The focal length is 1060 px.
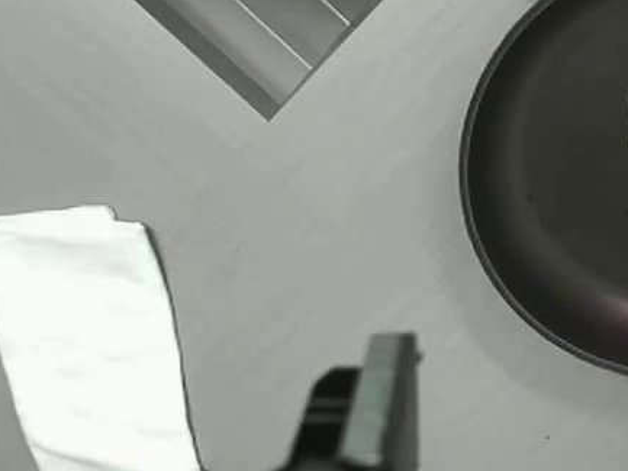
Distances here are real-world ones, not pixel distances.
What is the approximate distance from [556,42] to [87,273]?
413mm

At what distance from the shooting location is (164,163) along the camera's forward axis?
835mm

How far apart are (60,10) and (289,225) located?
222 mm

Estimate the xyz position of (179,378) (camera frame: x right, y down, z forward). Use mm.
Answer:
(-107, 118, 902)

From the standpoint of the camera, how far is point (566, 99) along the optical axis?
28.77 inches

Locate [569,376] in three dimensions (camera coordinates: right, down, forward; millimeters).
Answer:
(203, 113, 829)

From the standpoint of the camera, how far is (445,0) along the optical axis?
733 millimetres

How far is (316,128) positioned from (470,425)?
0.278 metres

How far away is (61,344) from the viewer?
91.6 cm

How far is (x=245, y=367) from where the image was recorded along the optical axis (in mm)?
892

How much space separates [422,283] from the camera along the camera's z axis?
0.826m

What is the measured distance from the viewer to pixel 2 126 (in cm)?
85.5

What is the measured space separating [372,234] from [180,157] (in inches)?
6.04

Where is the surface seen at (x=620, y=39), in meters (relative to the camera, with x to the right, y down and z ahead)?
(0.208, -0.135, 0.706)

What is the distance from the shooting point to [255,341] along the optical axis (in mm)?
880

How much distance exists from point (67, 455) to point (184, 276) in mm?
199

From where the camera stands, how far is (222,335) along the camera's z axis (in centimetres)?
88.6
